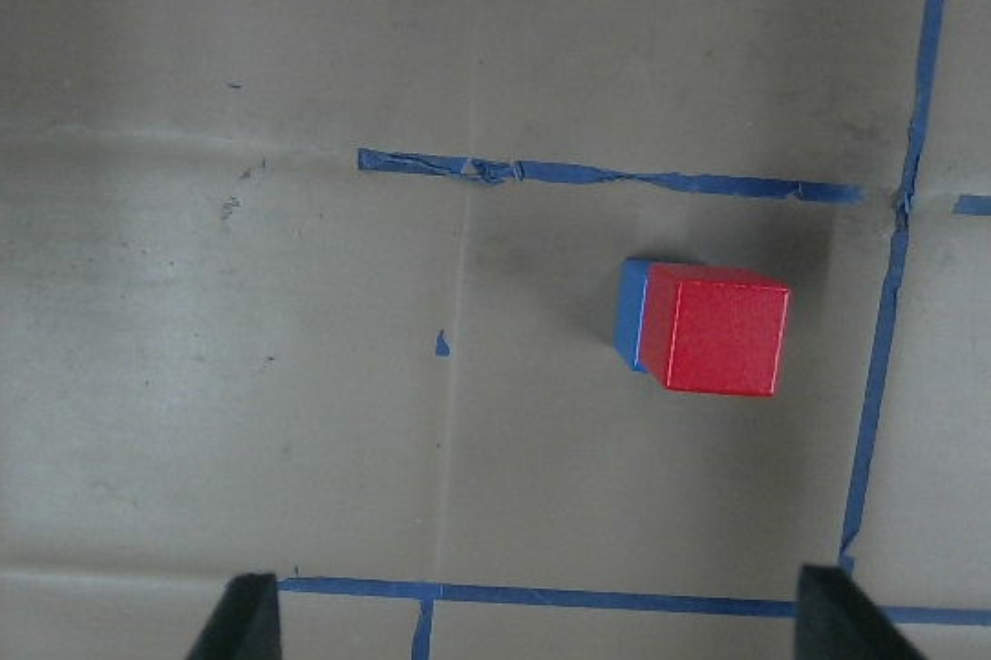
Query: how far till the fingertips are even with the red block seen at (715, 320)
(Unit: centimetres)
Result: 20.8 centimetres
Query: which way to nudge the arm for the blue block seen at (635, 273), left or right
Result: right
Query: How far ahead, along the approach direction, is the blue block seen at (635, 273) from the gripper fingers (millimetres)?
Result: 273 millimetres
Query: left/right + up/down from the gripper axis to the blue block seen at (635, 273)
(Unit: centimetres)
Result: 7.0 centimetres to the right, 3.3 centimetres up
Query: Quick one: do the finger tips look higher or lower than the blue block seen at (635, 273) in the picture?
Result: lower
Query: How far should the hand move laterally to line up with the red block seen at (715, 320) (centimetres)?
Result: 9.3 centimetres to the right
